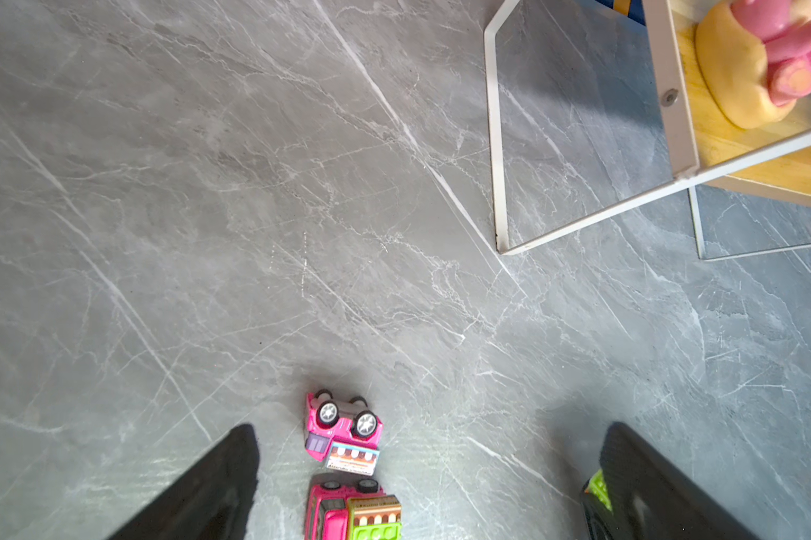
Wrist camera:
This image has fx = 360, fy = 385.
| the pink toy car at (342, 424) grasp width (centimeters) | 4.4 |
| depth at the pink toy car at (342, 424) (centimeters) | 20.2 |
